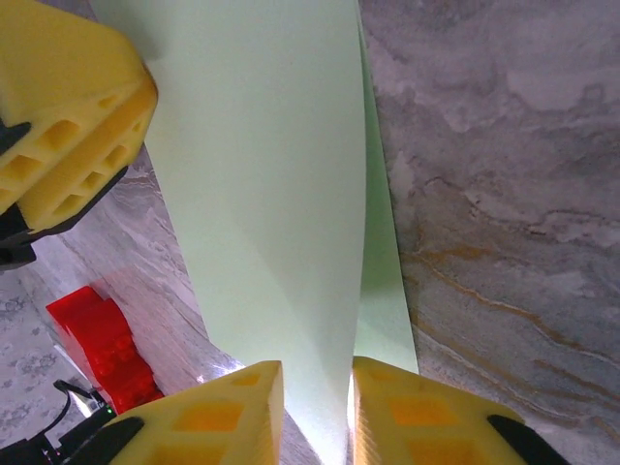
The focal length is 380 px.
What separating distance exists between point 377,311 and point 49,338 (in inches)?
27.88

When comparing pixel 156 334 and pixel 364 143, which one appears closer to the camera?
pixel 364 143

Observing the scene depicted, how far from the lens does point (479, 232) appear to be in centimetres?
7.4

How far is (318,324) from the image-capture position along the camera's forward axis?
0.121 m

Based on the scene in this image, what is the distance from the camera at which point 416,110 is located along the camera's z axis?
0.234 ft

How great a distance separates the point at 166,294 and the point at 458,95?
0.174m

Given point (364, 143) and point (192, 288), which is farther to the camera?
point (192, 288)

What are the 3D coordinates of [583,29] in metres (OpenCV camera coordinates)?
(0.037, -0.028, 0.052)

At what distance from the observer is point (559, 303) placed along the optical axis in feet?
0.228

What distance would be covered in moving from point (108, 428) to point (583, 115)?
89 millimetres

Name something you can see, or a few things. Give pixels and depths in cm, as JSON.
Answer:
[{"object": "paper", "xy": [271, 174], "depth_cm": 10.5}]

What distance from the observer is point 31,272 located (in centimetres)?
45.6

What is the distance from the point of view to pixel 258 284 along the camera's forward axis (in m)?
0.133

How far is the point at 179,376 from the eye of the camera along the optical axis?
245 millimetres

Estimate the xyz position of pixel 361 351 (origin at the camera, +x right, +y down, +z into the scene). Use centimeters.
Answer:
(1.5, 3.5, 11.3)

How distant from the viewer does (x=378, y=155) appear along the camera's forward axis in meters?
0.081

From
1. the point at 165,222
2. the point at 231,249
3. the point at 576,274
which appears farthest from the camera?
the point at 165,222

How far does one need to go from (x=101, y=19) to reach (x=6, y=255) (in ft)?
0.294
